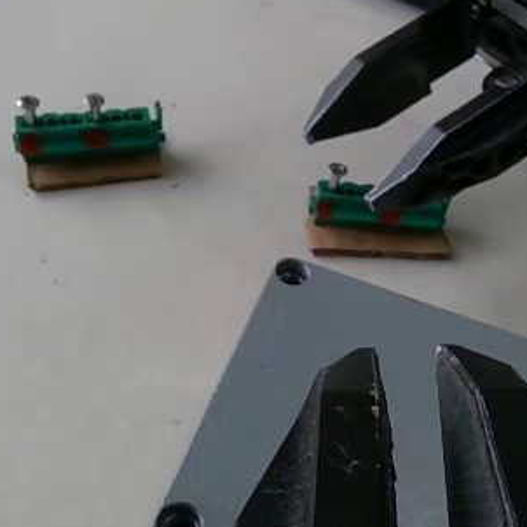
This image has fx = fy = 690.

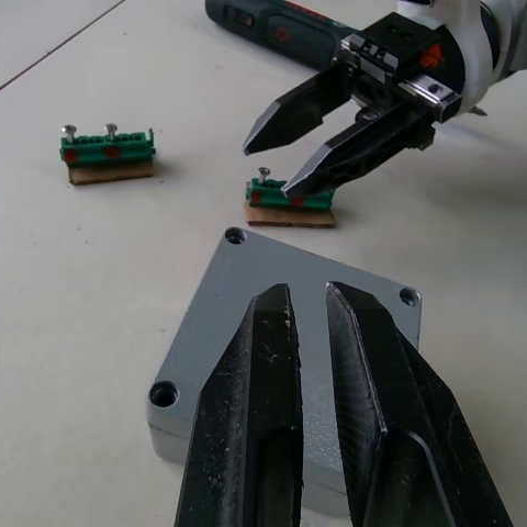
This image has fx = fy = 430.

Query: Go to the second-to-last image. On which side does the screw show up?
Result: Left
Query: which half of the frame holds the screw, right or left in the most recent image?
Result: Left
